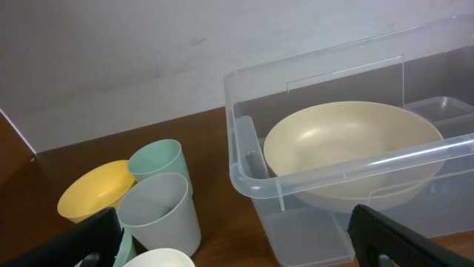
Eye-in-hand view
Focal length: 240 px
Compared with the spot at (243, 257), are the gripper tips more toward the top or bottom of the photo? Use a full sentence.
The gripper tips are closer to the top edge than the spot at (243, 257).

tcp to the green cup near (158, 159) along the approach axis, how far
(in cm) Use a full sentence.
Along the tool axis, the green cup near (158, 159) sits beyond the tool tip by 23.7 centimeters.

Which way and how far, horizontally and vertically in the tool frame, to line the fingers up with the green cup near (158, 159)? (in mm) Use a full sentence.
To center the green cup near (158, 159) on the tool axis, the gripper moves 119 millimeters left and 121 millimeters down.

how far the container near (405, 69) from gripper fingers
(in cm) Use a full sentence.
The gap from the gripper tips to the container near (405, 69) is around 42.8 centimeters.

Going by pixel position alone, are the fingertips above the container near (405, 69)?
No.

